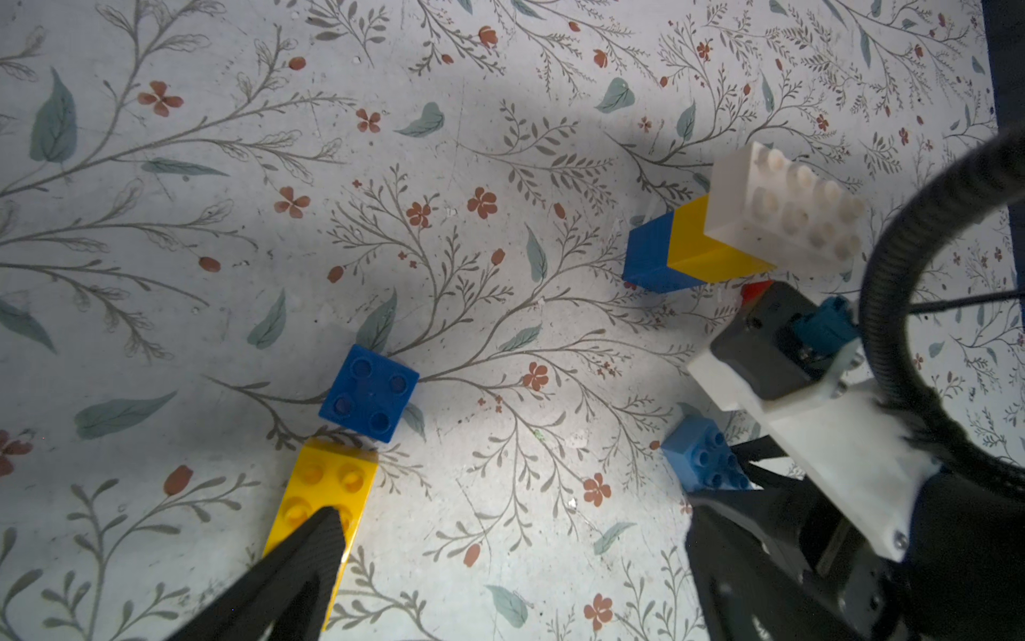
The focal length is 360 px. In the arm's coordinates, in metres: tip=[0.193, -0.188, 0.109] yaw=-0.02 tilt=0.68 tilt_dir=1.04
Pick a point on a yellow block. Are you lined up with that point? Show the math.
Yellow block: pixel (706, 259)
Where the gripper would land if lowered vertically: (442, 446)
Gap right in the image ≈ 0.118 m
Gap up in the image ≈ 0.087 m
Image right, in the arm's axes = (cos(yaw), sin(yaw)) = (cos(-0.02), sin(-0.02)) = (1.000, -0.020)
Image up, in the arm's axes = (-sin(yaw), cos(yaw)) = (0.020, 1.000)
Move = gap right * image right + gap up * image up = 0.118 * (1.000, -0.020) + 0.087 * (0.020, 1.000) = (0.120, 0.085) m
Goal = tip + move = (0.193, -0.188) + (0.120, 0.085) = (0.313, -0.103) m
Length of the move = sqrt(0.120^2 + 0.085^2) = 0.147 m
Lined up (within 0.02 m)? 0.147 >= 0.02, so no
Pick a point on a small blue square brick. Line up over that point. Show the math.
Small blue square brick: pixel (371, 390)
Where the gripper would land if lowered vertically: (442, 446)
Gap right in the image ≈ -0.035 m
Gap up in the image ≈ 0.028 m
Image right, in the arm's axes = (cos(yaw), sin(yaw)) = (cos(-0.02), sin(-0.02)) = (1.000, -0.020)
Image up, in the arm's axes = (-sin(yaw), cos(yaw)) = (0.020, 1.000)
Move = gap right * image right + gap up * image up = -0.035 * (1.000, -0.020) + 0.028 * (0.020, 1.000) = (-0.034, 0.029) m
Goal = tip + move = (0.193, -0.188) + (-0.034, 0.029) = (0.159, -0.159) m
Length of the move = sqrt((-0.034)^2 + 0.029^2) = 0.045 m
Already lined up (within 0.02 m)? 0.045 >= 0.02, so no
